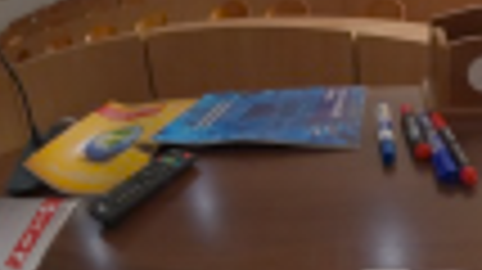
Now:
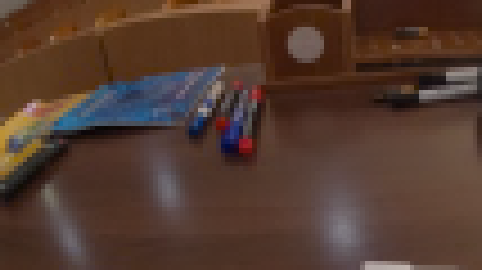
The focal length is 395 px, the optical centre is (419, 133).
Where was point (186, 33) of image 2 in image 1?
[241, 46]
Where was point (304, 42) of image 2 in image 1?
out of view
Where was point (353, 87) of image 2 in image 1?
out of view
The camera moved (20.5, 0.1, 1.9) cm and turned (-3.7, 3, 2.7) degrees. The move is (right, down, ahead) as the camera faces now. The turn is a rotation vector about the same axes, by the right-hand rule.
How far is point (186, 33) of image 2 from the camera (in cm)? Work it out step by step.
Same point in image 1: (241, 46)
Lens distortion: too large to triangulate
Estimated depth: about 199.0 cm
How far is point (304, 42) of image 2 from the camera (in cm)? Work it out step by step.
Same point in image 1: out of view, so can't triangulate
Estimated depth: about 49.1 cm
